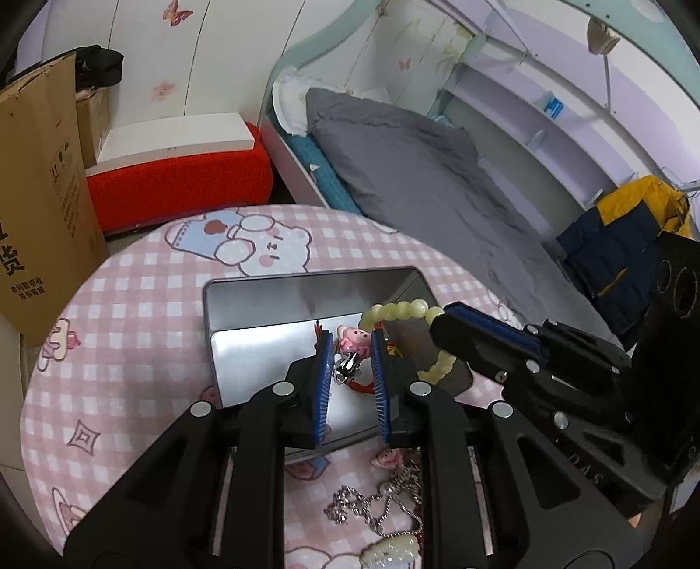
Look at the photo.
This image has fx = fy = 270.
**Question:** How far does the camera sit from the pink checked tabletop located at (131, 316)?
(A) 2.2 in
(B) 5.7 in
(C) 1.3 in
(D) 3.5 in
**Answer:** B

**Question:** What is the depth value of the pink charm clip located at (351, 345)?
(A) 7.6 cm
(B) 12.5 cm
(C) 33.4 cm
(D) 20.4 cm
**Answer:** B

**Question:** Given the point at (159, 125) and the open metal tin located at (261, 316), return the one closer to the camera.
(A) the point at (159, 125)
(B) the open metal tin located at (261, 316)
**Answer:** B

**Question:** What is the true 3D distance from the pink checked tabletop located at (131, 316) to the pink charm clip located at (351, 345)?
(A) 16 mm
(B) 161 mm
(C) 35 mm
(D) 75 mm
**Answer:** B

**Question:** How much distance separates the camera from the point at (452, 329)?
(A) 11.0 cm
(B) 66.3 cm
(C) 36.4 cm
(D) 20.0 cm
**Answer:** A

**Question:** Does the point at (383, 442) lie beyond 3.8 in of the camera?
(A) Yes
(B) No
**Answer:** A

